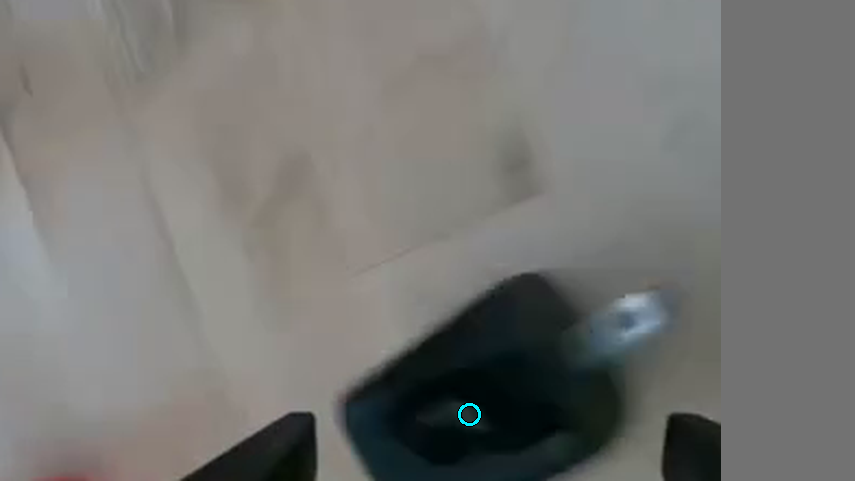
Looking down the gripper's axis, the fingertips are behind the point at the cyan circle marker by 0.6 cm.
